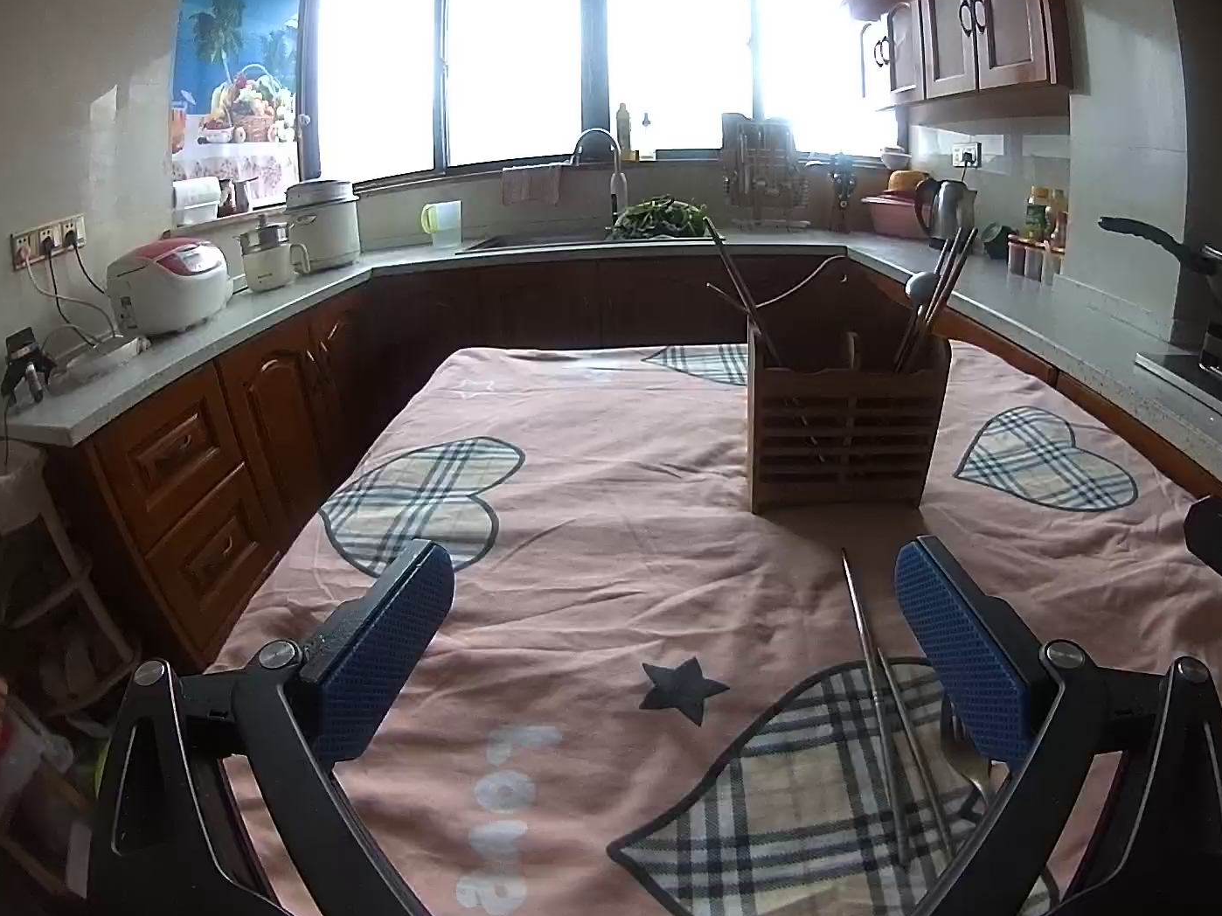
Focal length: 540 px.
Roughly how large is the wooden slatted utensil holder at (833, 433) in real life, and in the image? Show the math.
Physical size: about 17.7 cm
Opposite edges: (849, 276), (849, 501)
Apparent size = 501 - 276 = 225 px
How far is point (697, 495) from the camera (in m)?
0.432
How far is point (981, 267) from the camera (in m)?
1.196
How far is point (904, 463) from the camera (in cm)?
38.9
